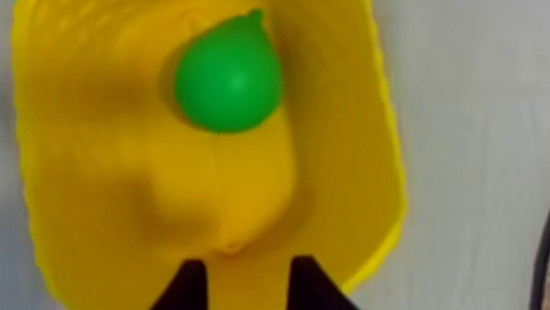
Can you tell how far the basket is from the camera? 26.4 cm
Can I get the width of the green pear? 6.5 cm
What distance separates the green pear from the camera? 27.8 cm
